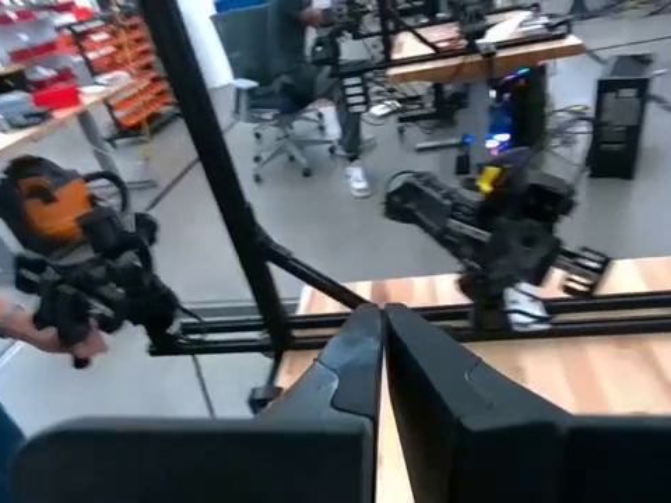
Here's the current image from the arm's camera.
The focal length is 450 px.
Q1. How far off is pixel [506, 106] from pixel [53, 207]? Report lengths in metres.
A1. Pixel [53, 207] and pixel [506, 106] sit about 2.97m from each other.

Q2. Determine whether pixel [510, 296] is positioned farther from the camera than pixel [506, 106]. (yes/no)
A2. No

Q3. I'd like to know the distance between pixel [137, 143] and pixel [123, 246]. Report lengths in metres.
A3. Pixel [123, 246] lies at a distance from pixel [137, 143] of about 4.28m.

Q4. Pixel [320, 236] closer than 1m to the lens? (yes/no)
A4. No

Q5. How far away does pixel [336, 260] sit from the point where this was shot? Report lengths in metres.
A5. The camera is separated from pixel [336, 260] by 2.35m.

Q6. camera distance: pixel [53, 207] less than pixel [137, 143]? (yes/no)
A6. Yes

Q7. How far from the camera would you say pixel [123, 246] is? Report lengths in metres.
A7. Relative to the camera, pixel [123, 246] sits at a depth of 0.82m.

